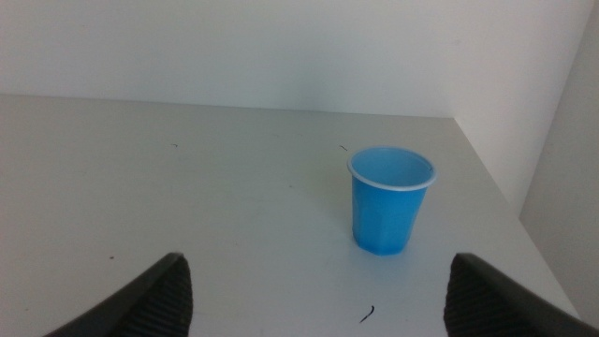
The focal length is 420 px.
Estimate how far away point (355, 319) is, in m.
0.30
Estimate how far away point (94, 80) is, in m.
0.63
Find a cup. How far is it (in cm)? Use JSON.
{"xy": [391, 200], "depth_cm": 32.6}
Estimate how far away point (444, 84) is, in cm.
61.0
